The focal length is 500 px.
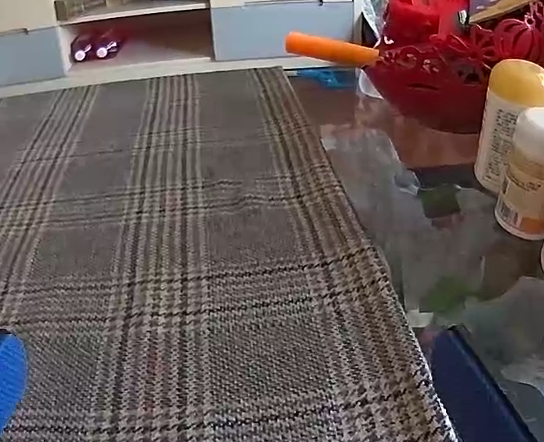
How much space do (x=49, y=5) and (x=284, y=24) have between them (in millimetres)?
763

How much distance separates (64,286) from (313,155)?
0.735 ft

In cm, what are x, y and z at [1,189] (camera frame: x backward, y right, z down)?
(-39.8, -23.8, -2.6)

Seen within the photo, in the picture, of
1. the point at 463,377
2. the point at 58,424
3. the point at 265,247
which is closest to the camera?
the point at 463,377

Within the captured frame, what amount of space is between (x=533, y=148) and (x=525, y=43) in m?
0.12

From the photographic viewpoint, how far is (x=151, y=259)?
0.32 m

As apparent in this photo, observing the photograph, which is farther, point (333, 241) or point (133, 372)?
point (333, 241)

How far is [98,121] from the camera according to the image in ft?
1.64

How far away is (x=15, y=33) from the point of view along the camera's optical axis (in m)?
1.42

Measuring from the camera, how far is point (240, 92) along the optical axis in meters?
0.55

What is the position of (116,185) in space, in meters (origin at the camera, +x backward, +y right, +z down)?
(-0.397, -0.127, -0.029)

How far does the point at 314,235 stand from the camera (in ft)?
1.11

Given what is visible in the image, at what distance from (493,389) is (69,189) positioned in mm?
376

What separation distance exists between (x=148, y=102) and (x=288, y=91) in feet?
0.51

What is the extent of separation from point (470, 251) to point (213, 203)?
234 mm

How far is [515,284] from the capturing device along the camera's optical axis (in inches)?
13.94

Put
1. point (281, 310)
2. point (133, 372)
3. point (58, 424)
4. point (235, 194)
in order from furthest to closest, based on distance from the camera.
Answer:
1. point (235, 194)
2. point (281, 310)
3. point (133, 372)
4. point (58, 424)

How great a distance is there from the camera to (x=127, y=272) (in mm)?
313

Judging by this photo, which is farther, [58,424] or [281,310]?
[281,310]

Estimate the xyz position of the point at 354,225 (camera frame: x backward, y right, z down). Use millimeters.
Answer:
(-341, 57, 4)

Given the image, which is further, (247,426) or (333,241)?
(333,241)

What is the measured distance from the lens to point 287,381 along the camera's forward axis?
246 mm

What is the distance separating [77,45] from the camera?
1.58 metres
